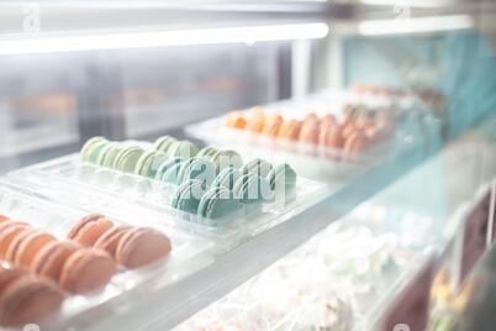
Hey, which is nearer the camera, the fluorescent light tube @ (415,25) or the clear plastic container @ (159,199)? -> The clear plastic container
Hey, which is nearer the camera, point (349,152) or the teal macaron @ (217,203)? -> The teal macaron @ (217,203)
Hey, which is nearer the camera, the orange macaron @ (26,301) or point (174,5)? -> The orange macaron @ (26,301)
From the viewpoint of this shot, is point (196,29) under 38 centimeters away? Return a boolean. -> False
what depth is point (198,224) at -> 76.6 centimeters
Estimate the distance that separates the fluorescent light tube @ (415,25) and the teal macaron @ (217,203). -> 86.7 centimeters
